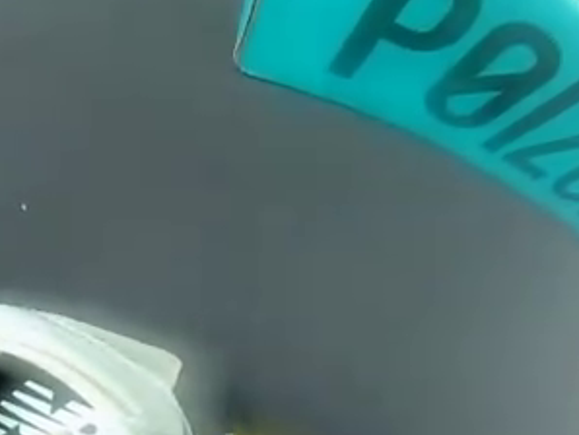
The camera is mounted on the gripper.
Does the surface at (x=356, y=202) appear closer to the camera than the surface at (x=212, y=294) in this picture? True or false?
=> False
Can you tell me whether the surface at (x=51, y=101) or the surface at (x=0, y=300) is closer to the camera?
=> surface at (x=0, y=300)
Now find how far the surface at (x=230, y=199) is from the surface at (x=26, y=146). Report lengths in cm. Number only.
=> 12
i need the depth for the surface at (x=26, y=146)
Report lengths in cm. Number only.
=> 19
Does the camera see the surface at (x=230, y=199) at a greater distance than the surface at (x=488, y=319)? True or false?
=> False
